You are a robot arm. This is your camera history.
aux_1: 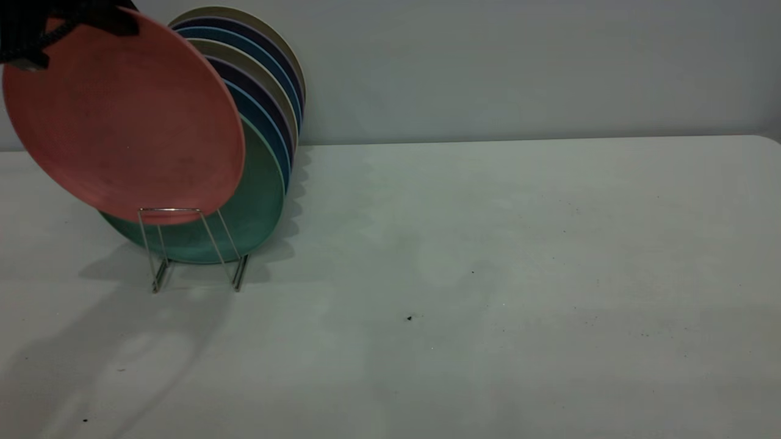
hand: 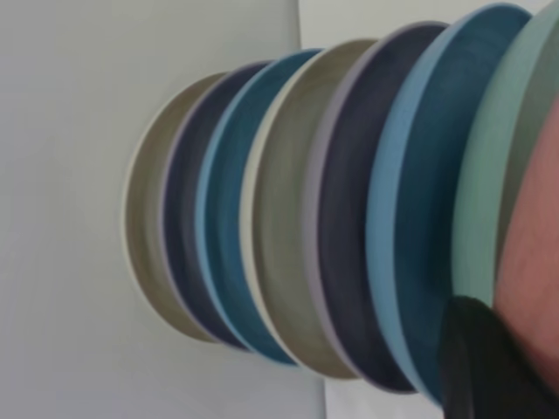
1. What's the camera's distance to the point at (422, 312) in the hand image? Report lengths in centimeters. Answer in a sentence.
Its depth is about 21.9 centimeters.
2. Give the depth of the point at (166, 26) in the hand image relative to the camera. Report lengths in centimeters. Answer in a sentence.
The point at (166, 26) in the hand image sits about 44.4 centimeters away.
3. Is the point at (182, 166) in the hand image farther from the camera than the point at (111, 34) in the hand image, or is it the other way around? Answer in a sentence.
I'd go with the point at (111, 34) in the hand image.
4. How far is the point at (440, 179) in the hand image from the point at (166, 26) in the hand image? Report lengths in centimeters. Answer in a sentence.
It comes to 30.8 centimeters.
